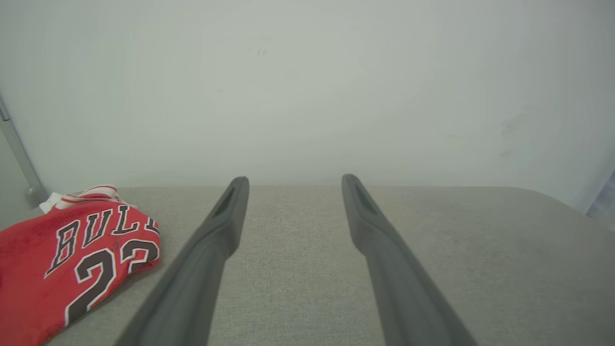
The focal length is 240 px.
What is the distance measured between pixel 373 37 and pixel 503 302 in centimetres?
54.1

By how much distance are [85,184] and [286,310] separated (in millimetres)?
729

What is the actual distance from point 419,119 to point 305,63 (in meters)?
0.342

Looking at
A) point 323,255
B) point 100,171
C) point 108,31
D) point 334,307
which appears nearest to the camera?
point 334,307

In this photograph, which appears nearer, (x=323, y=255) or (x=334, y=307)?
(x=334, y=307)

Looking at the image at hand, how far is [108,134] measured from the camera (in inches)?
23.09

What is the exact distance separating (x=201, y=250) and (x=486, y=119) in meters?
0.819

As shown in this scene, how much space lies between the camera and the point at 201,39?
1.691ft

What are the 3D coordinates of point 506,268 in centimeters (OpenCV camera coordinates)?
(26.8, 13.8, 30.4)

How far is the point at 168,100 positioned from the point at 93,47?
186 mm

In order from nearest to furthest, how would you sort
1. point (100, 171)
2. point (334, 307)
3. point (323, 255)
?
1. point (334, 307)
2. point (323, 255)
3. point (100, 171)

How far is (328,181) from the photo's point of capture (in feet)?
2.275

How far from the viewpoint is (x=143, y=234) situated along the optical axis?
0.918 feet

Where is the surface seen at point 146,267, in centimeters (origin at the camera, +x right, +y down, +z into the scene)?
(-18.4, 11.7, 26.5)

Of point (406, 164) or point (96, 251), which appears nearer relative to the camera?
point (96, 251)

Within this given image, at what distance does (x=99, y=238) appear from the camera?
26.2cm

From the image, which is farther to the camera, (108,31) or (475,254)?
(108,31)

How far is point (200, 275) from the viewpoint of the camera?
6.4 cm

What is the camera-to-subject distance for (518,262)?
316mm

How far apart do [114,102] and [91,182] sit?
0.847 ft

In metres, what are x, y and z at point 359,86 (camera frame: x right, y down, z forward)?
(0.132, -0.199, 0.588)

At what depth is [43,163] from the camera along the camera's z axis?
60.3 cm

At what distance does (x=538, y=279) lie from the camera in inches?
11.38
